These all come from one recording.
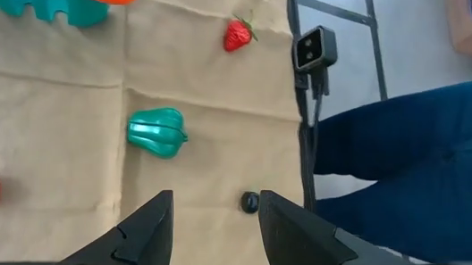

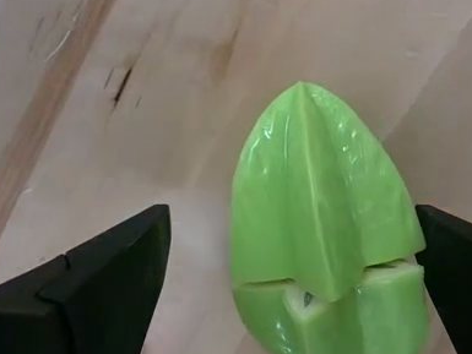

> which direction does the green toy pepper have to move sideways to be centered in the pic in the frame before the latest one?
right
